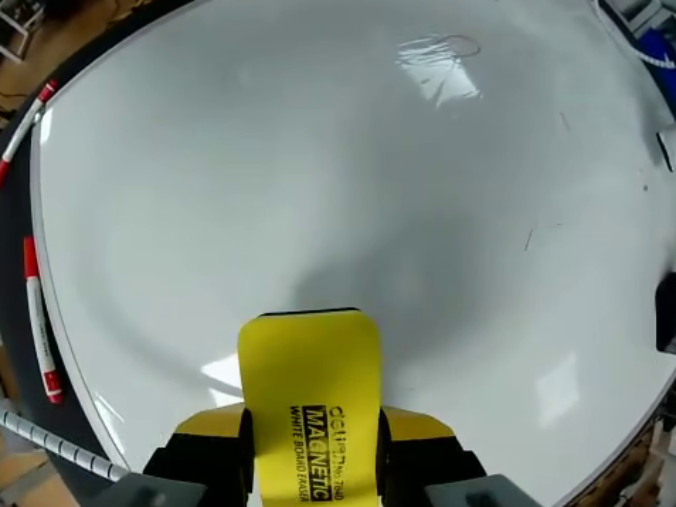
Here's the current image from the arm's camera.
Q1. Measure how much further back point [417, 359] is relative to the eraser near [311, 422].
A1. 2.9 inches

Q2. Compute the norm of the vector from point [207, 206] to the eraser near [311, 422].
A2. 5.2 inches

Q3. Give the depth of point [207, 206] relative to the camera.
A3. 6.4 inches

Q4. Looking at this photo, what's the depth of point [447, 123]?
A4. 6.9 inches

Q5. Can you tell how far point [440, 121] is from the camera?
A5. 6.9 inches

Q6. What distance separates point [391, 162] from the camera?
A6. 6.7 inches

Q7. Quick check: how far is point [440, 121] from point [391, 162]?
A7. 1.9 inches

